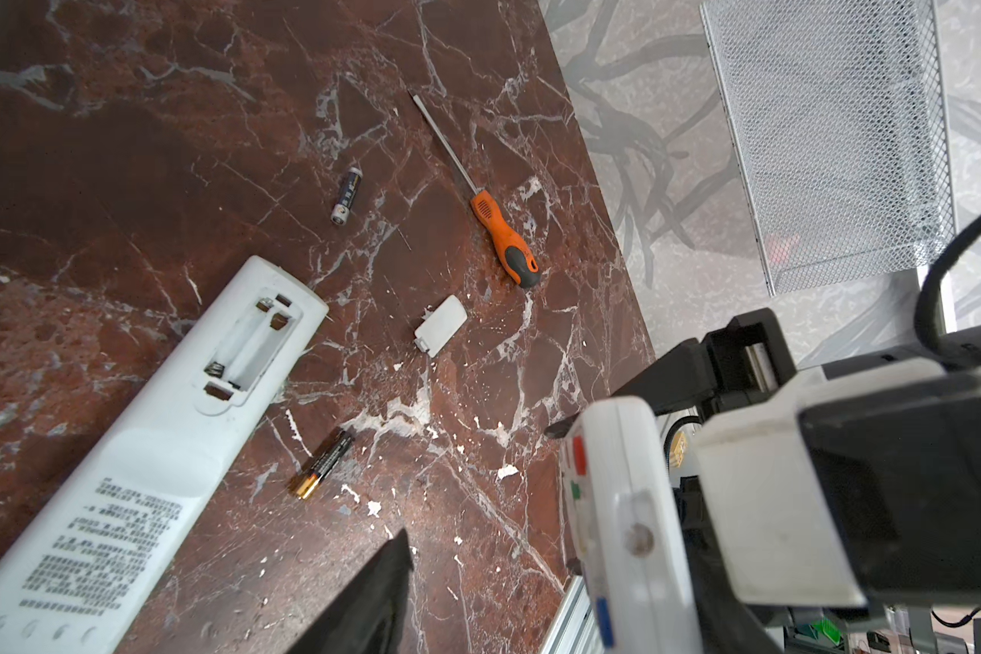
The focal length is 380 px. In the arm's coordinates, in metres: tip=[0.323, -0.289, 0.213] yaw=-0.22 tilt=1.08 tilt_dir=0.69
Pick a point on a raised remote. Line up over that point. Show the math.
Raised remote: pixel (623, 503)
Going straight down, the gripper lands at: (263, 511)
Error right in the image ≈ -0.012 m (measured in the arm's xy plane; from this camera angle, the point appears right of the landing spot)
Error up in the image ≈ 0.015 m
Image right, in the arm's axes = (cos(yaw), sin(yaw)) = (cos(-0.22), sin(-0.22)) = (0.976, -0.218)
Image up, in the arm's axes = (-sin(yaw), cos(yaw)) = (0.218, 0.976)
Move = error right × image right + error up × image up = -0.012 × (0.976, -0.218) + 0.015 × (0.218, 0.976) = (-0.008, 0.017) m
Target = tip + move = (0.323, -0.289) + (-0.008, 0.017) = (0.315, -0.272) m
Length of the move = √((-0.008)² + 0.017²) = 0.019 m
Already lined up (within 0.02 m)? 0.019 < 0.02, so yes
